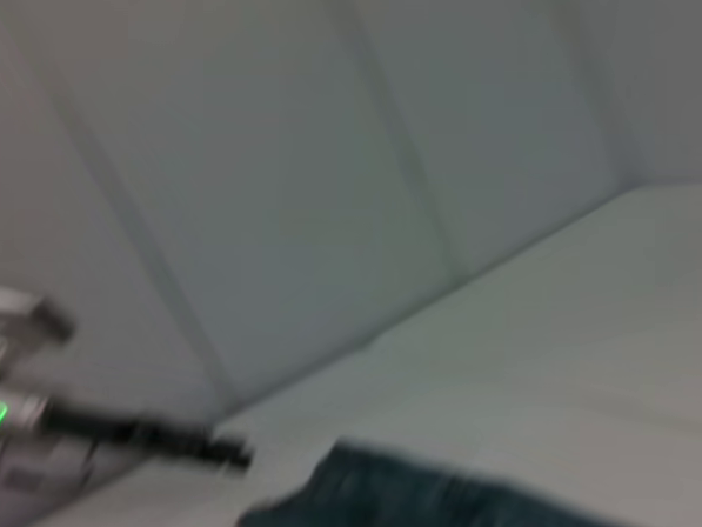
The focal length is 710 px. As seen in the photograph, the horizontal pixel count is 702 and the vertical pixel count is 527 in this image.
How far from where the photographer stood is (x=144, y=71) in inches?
31.83

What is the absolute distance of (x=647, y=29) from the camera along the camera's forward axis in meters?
0.891

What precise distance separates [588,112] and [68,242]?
72.2cm

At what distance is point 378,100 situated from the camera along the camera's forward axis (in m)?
0.918

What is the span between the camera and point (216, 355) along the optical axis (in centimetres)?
89.0

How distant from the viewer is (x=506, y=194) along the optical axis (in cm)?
101.6

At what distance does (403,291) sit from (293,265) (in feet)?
0.530

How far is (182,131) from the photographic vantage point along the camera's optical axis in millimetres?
833

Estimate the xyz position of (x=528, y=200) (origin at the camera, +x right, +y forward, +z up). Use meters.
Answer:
(0.257, 1.029, 0.091)

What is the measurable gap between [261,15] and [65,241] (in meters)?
0.346

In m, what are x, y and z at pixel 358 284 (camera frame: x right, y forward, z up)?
(0.009, 0.952, -0.028)

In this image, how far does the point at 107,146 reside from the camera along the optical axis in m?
0.808

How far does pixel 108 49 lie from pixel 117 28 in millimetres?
25

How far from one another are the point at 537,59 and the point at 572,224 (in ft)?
0.809

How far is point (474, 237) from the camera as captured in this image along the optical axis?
1005 millimetres

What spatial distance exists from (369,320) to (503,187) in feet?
0.892

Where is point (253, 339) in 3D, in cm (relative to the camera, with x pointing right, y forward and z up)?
(-12.4, 90.9, -9.7)

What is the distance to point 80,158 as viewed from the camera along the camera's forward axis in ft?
2.640
